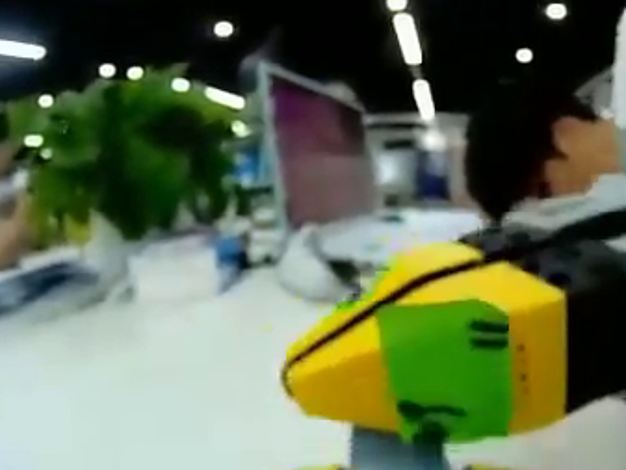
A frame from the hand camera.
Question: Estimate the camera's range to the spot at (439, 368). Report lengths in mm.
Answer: 56 mm

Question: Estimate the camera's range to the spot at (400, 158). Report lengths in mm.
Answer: 5483 mm

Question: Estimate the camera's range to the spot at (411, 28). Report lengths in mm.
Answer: 4066 mm

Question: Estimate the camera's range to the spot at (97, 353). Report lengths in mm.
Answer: 256 mm

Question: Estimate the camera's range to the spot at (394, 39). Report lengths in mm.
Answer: 4526 mm

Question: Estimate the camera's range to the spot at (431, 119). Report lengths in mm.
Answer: 5419 mm

